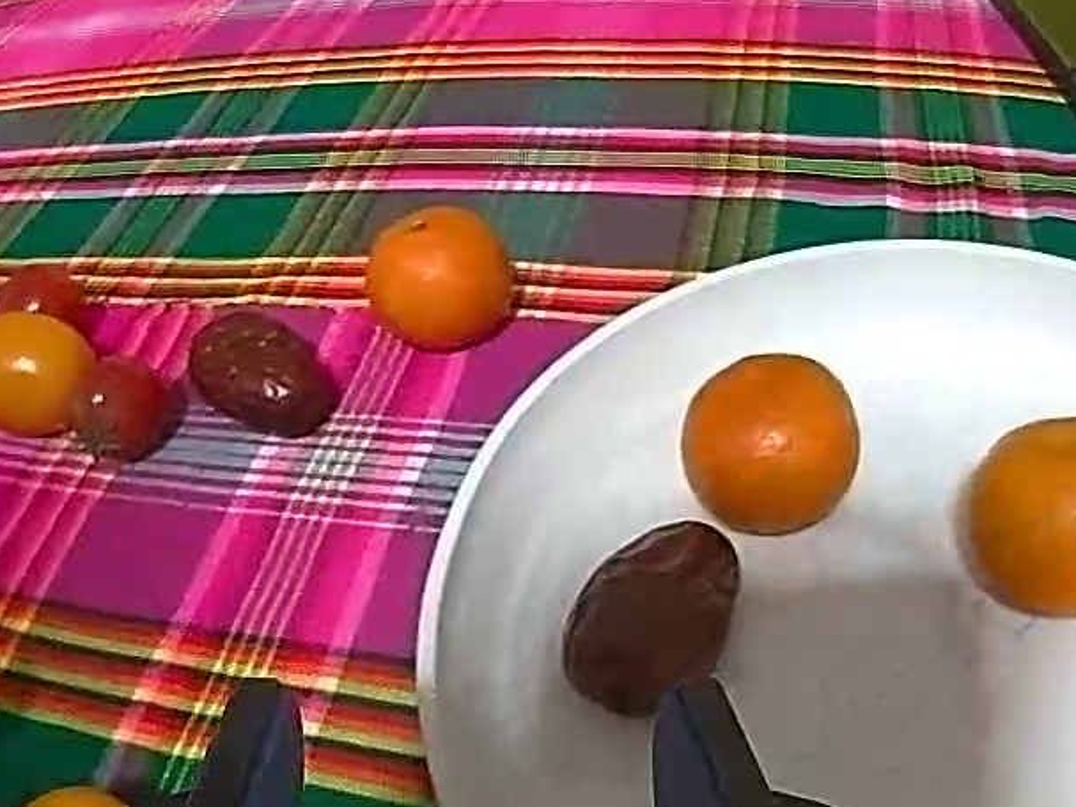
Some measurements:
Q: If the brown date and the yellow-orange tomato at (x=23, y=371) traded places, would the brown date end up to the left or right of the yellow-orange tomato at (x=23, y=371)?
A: left
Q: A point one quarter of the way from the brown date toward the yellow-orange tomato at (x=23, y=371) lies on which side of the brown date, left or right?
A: left
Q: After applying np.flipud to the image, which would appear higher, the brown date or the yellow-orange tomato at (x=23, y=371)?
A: the brown date
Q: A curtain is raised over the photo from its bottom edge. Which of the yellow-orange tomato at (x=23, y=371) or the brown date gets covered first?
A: the brown date
